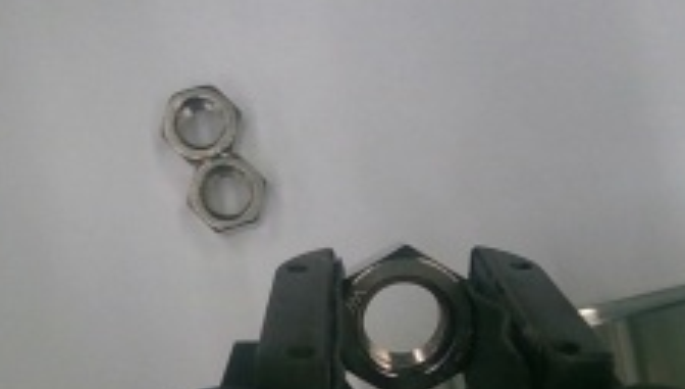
(1) Would you say the surface at (310, 350) or the nut at (399, 317) is farther from the camera?
Options: the nut at (399, 317) | the surface at (310, 350)
Solution: the nut at (399, 317)
(2) What is the depth value of the surface at (74, 381)?
Options: 18.8cm | 35.9cm
Solution: 18.8cm
(3) depth of the surface at (74, 44)
Options: 43.1cm | 19.9cm
Solution: 19.9cm
(4) How far would I have to move to get from the surface at (74, 44) to the nut at (399, 317) in a straight line?
Options: 12.4cm | 44.3cm | 83.9cm | 23.4cm
Solution: 12.4cm
(5) So how far away from us is the surface at (163, 44) in this picture?
Options: 20.0cm | 12.2cm | 7.4cm
Solution: 20.0cm
(6) What's the z-distance of the surface at (607, 50) from the camera?
Options: 20.7cm | 30.5cm
Solution: 20.7cm
